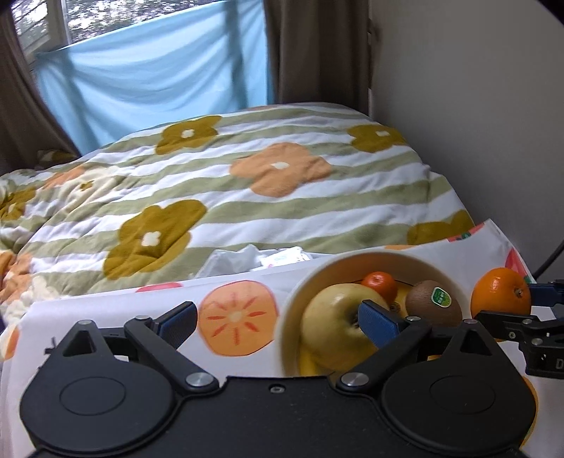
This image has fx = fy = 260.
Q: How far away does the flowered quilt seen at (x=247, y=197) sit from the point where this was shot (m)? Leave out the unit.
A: 0.667
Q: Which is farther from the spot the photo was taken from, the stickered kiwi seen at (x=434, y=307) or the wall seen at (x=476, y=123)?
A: wall
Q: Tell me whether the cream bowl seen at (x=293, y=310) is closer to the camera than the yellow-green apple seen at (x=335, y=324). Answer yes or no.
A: no
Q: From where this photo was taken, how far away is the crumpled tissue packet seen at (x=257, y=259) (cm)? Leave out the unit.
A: 48.8
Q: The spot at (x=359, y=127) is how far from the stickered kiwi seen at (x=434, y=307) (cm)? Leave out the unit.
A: 91.2
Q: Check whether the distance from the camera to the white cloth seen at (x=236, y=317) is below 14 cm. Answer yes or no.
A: no
